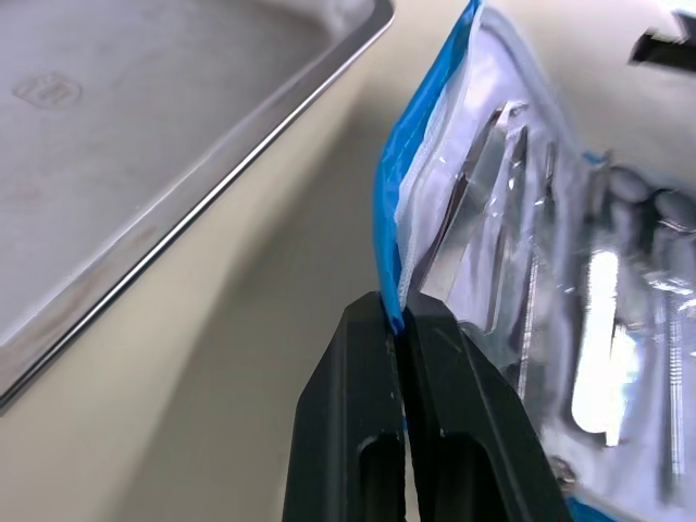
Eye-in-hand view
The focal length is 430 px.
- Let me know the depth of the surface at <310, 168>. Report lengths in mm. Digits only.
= 173
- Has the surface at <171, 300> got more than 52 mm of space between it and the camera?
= Yes.
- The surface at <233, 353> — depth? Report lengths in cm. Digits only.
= 12.3
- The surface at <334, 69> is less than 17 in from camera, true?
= Yes.
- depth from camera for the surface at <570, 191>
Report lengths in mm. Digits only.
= 175
